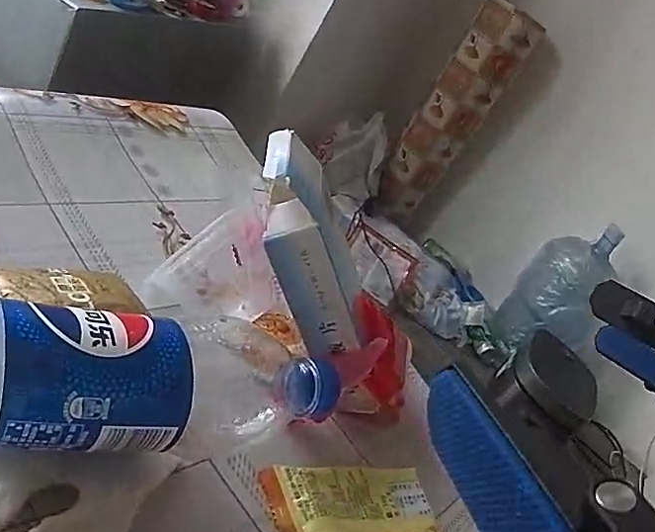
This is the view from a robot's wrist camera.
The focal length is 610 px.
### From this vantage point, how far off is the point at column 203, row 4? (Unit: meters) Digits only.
1.23

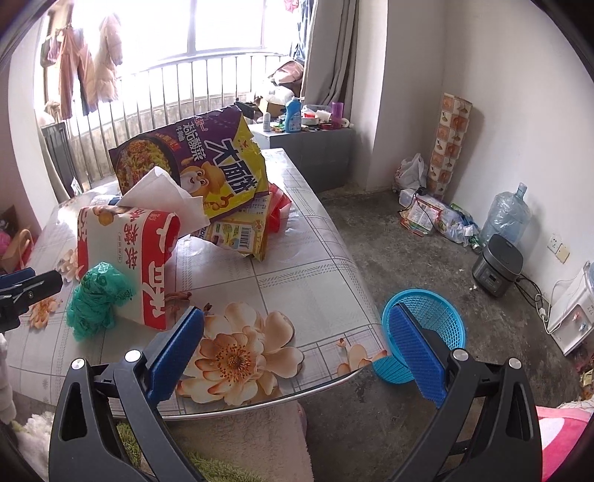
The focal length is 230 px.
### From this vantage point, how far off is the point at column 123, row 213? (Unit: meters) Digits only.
0.20

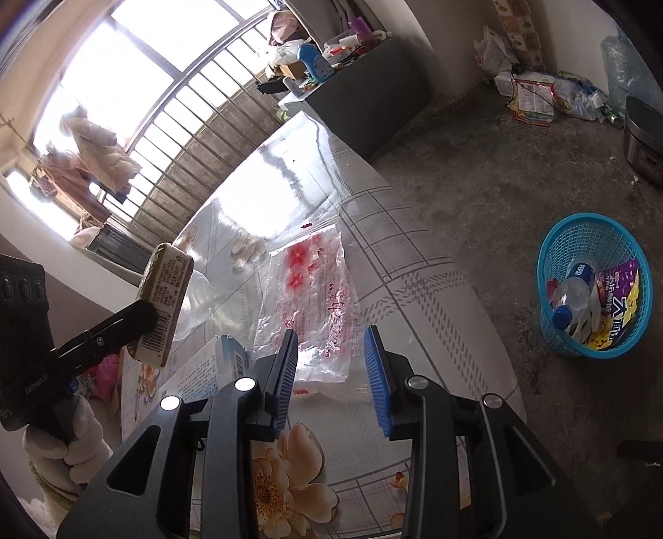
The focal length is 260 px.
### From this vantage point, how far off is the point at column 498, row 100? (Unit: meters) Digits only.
0.76

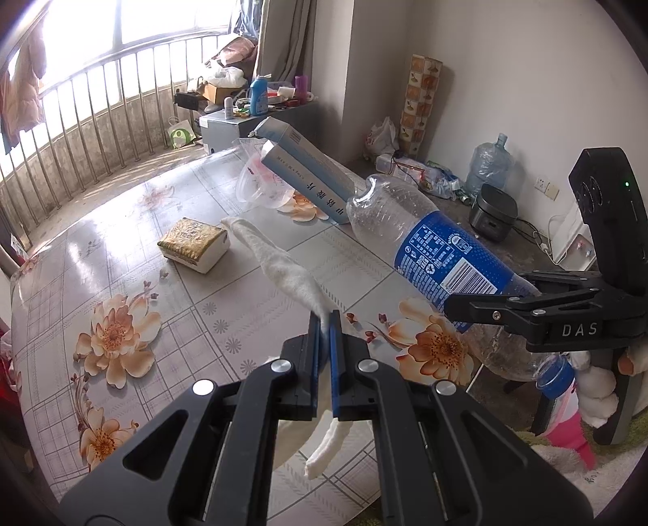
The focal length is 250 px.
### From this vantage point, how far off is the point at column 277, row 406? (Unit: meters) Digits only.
0.06

